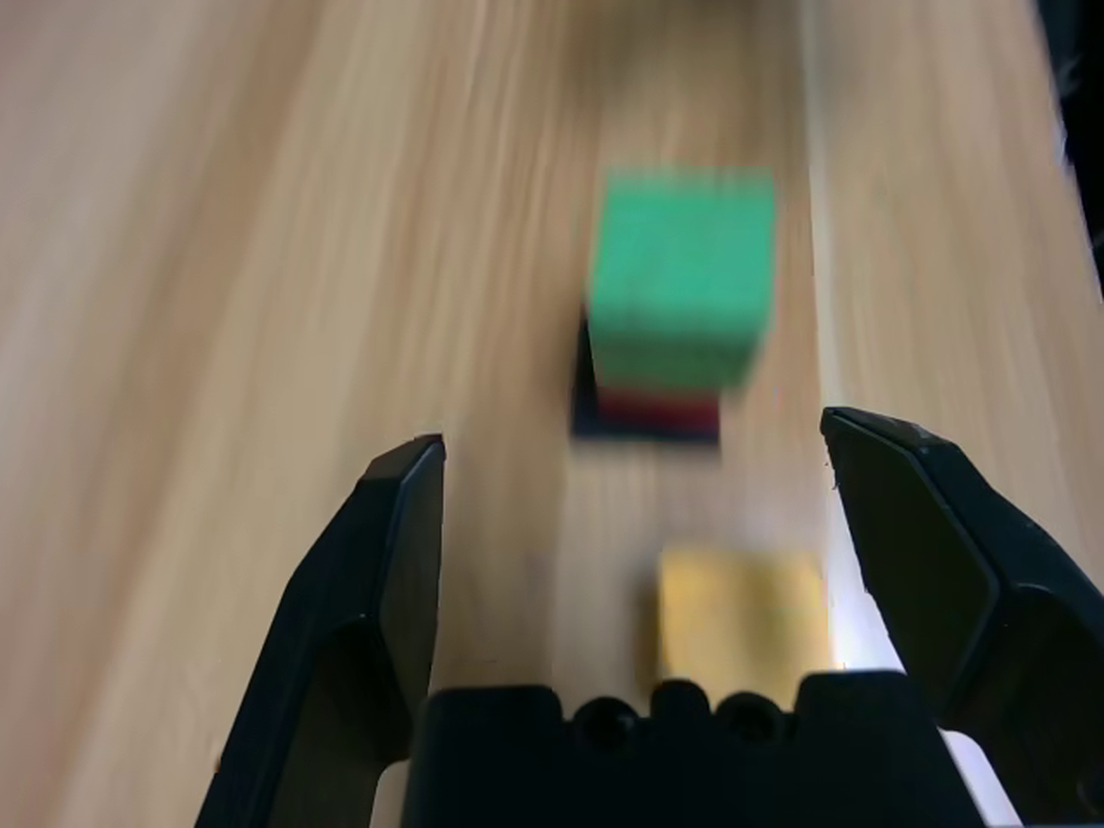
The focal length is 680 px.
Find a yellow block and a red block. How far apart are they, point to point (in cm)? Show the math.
Yellow block: at (742, 621), depth ≈ 16.1 cm
Red block: at (658, 409), depth ≈ 22.6 cm
Gap across the image ≈ 5.2 cm
Depth gap = 22.6 - 16.1 = 6.5 cm
Distance = sqrt(gap across the image^2 + depth gap^2) = sqrt(5.2^2 + 6.5^2) = 8.3 cm
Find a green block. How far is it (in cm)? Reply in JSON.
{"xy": [678, 276], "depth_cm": 16.0}
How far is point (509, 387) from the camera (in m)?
0.240
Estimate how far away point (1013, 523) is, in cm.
8.0
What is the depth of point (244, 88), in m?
0.298
